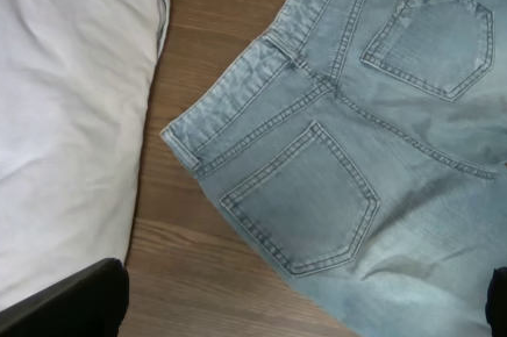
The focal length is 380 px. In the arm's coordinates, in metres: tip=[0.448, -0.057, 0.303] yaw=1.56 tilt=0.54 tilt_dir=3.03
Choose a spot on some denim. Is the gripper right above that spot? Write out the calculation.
Denim: pixel (431, 71)
Going straight down, the gripper lands at: (291, 201)
Error right in the image ≈ 0.153 m
Error up in the image ≈ 0.145 m
Image right, in the arm's axes = (cos(yaw), sin(yaw)) = (cos(1.56), sin(1.56)) = (0.011, 1.000)
Image up, in the arm's axes = (-sin(yaw), cos(yaw)) = (-1.000, 0.011)
Move = error right × image right + error up × image up = 0.153 × (0.011, 1.000) + 0.145 × (-1.000, 0.011) = (-0.143, 0.155) m
Target = tip + move = (0.448, -0.057) + (-0.143, 0.155) = (0.305, 0.098) m
Length of the move = √((-0.143)² + 0.155²) = 0.211 m
Lined up (within 0.02 m)? 0.211 ≥ 0.02, so no
